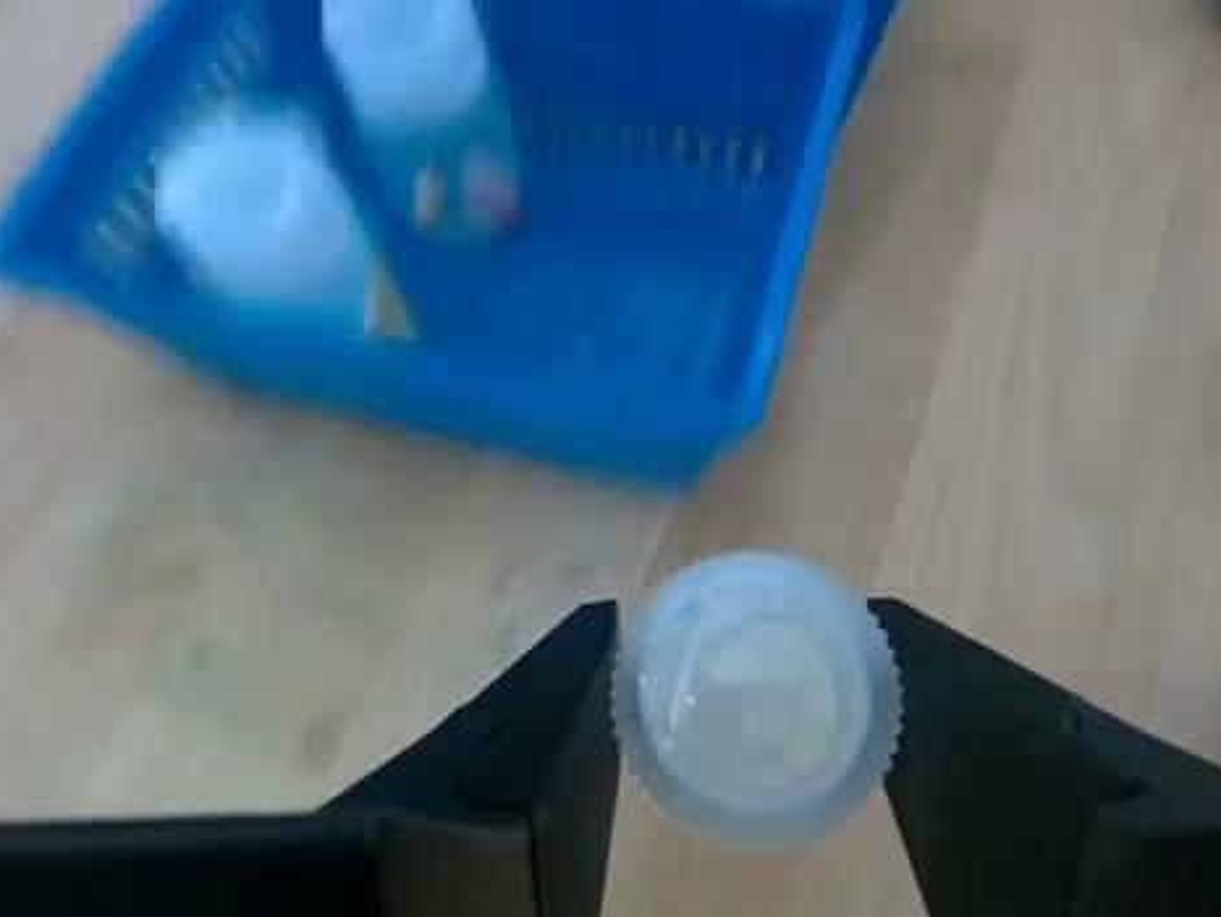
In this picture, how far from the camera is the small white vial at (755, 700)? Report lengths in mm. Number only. 85
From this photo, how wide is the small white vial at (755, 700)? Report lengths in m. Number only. 0.029
